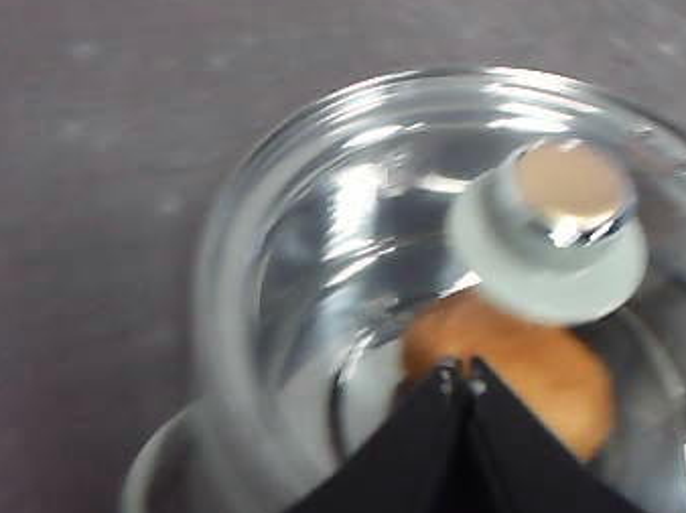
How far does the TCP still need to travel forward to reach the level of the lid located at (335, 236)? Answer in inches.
10.2 inches
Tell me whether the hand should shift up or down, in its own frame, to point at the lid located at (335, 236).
Down
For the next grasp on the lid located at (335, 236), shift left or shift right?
Left
